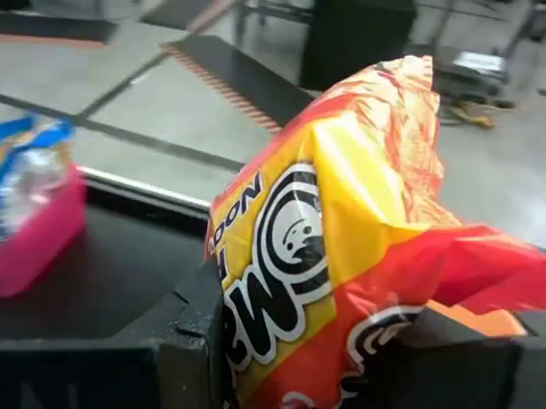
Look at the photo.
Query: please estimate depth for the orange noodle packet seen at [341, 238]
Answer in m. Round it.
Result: 0.07 m
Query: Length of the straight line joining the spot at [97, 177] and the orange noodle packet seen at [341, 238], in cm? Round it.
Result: 39 cm
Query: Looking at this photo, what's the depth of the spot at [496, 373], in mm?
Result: 41 mm
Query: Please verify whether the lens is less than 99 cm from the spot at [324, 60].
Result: No
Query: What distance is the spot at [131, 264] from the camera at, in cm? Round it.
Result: 36 cm
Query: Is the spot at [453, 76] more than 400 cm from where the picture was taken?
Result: No
